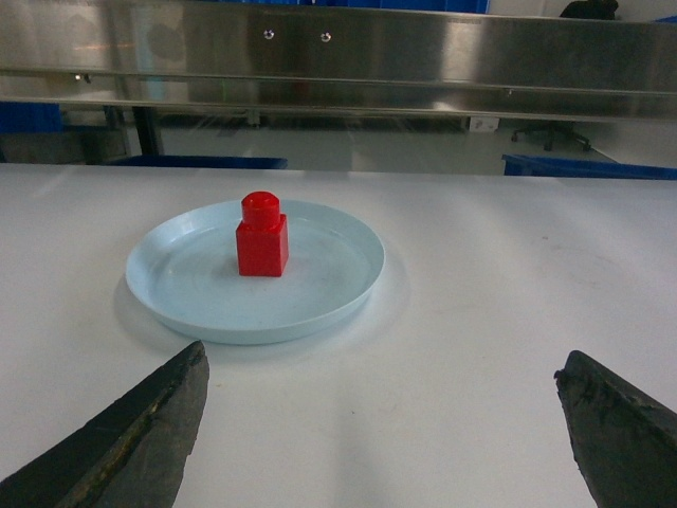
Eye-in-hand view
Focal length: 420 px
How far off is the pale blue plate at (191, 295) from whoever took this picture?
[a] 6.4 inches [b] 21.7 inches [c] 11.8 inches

[c]

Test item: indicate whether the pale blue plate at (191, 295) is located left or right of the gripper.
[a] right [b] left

[b]

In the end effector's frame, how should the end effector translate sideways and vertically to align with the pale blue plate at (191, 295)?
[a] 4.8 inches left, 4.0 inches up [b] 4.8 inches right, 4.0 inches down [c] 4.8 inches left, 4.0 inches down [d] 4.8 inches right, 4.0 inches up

[c]

